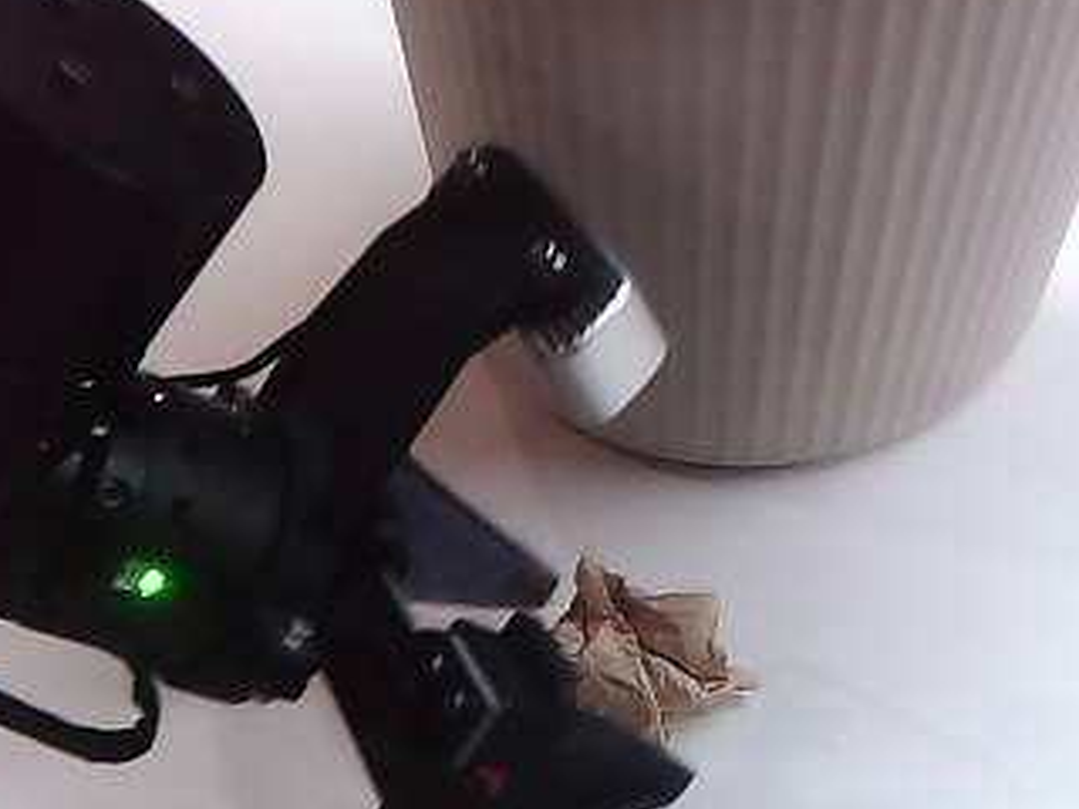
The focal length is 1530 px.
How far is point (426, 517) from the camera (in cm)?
38.2
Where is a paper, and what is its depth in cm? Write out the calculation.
Location: (649, 652)
Edge pixels: (560, 618), (746, 690)
Size in pixels = sqrt((746 - 560)^2 + (690 - 618)^2) = 199 px
Physical size ≈ 5.5 cm
Depth = focal length * physical size / size in pixels = 1530 * 5.5 / 199 = 42.3 cm
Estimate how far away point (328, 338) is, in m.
0.30
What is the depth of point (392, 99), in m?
0.59
